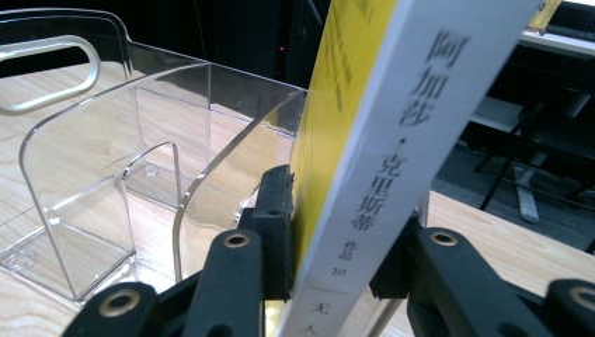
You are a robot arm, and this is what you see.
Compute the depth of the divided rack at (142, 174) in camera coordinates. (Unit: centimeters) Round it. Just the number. 30
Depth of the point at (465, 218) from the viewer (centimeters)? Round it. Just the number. 33
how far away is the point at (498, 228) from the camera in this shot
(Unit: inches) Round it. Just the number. 13
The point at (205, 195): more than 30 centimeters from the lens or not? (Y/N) N
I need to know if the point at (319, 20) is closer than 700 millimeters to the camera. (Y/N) N
